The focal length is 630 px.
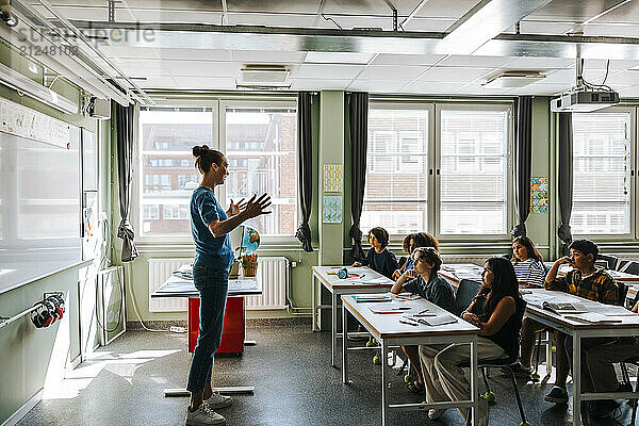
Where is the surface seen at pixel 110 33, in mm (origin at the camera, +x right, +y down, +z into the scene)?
(-1234, -1058, 3713)

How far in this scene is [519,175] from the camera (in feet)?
24.9

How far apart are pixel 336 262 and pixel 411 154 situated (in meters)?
1.63

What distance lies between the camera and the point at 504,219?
7.82m

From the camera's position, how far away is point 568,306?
4152 millimetres

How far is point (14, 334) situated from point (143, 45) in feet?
6.93

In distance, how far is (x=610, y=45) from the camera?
171 inches

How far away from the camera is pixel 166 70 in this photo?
20.0 ft

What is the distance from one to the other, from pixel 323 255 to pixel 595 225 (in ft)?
11.6

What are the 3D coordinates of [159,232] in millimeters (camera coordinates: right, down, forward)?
(-1868, 230, 7340)

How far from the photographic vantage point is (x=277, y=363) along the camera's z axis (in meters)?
5.71

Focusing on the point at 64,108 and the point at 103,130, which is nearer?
the point at 64,108

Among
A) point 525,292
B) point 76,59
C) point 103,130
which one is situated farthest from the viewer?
point 103,130

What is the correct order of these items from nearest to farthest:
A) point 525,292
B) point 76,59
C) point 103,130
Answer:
point 76,59 < point 525,292 < point 103,130

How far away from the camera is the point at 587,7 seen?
13.5 feet

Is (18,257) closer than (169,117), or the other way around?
(18,257)

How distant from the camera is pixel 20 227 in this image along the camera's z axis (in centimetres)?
429

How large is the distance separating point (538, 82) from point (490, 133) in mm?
1239

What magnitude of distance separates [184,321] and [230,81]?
2.79 metres

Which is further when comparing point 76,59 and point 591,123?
point 591,123

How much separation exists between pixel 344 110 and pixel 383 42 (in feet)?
10.8

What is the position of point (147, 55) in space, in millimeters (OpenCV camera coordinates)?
(-1476, -1348, 5406)

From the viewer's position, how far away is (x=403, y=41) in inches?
158
